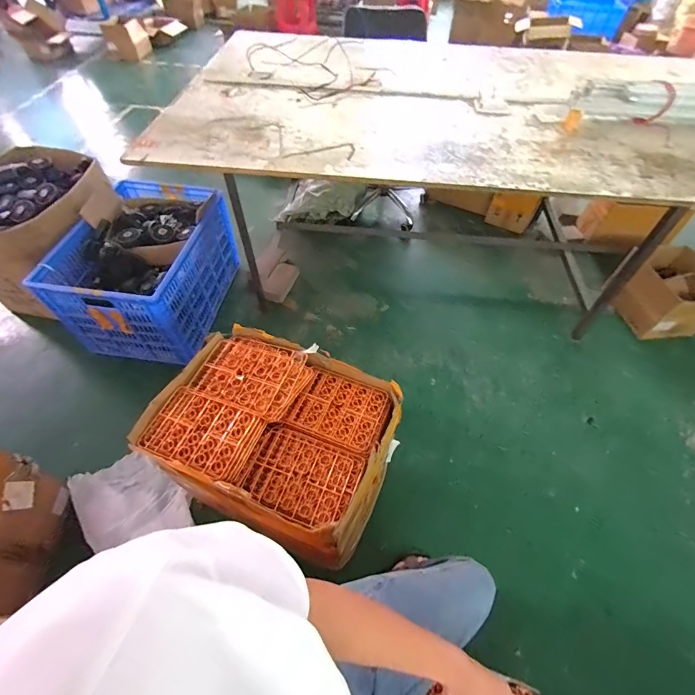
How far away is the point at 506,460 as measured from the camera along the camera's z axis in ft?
3.998

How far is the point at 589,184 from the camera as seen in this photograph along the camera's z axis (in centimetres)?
93.3

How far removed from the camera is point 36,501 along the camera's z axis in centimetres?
96.8

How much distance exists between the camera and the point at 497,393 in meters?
1.365

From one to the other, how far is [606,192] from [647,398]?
2.892 ft

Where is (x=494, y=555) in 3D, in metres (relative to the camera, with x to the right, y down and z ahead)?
(0.435, 0.617, 1.064)

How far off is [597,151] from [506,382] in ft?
2.590

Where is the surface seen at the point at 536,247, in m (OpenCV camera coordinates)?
(0.932, -0.495, 1.774)

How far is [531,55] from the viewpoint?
1449 mm

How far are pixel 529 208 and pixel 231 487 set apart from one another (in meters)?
1.801

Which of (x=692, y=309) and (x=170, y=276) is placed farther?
(x=692, y=309)

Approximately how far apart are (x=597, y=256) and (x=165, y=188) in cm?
194.0

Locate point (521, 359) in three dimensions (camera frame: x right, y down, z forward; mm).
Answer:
(692, 48, 1431)

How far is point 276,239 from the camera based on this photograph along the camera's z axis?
1651 mm

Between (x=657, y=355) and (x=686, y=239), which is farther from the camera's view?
(x=686, y=239)

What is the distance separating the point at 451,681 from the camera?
449 mm

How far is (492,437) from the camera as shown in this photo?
1.261 m

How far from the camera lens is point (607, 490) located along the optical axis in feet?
3.872

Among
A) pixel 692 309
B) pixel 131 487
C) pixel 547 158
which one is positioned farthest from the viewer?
pixel 692 309

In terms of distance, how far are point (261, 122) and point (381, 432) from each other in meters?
0.982

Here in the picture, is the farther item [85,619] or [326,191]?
[326,191]

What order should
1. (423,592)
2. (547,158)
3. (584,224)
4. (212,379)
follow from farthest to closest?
(584,224), (547,158), (212,379), (423,592)

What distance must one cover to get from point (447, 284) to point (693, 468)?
1.093 m
